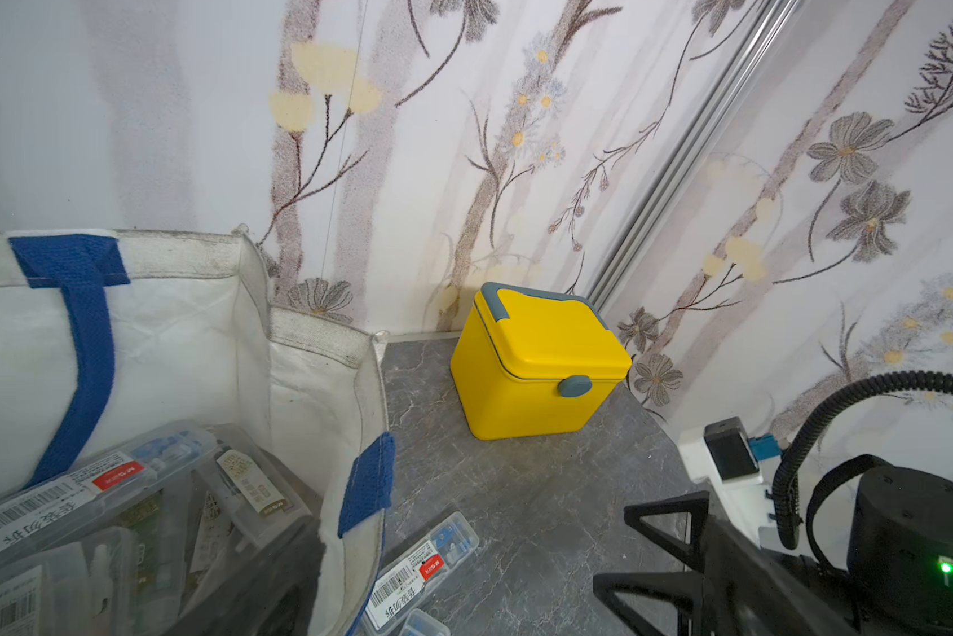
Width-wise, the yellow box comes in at 23.6 centimetres.
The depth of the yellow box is 44.1 centimetres.
